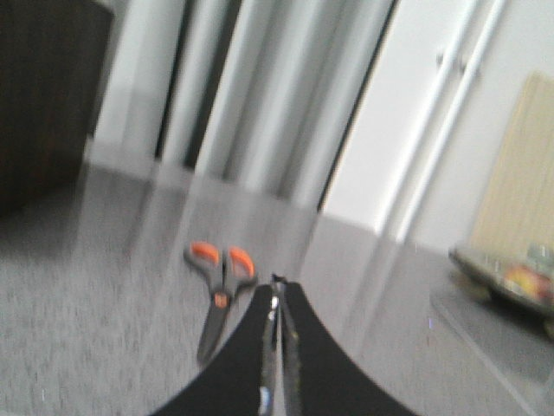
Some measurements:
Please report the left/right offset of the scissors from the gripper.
4.9 centimetres to the left
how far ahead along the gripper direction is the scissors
27.5 centimetres
